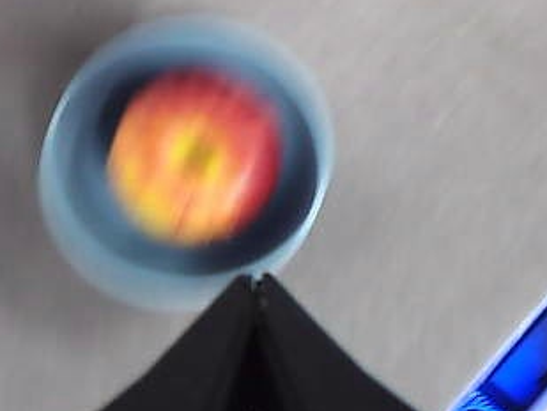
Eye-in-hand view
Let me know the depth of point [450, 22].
16.1 inches.
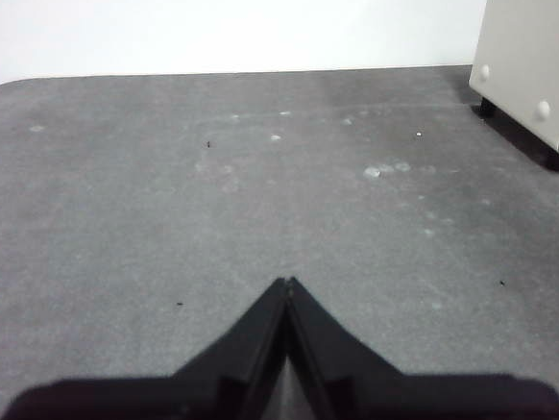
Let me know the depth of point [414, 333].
10.3 inches.
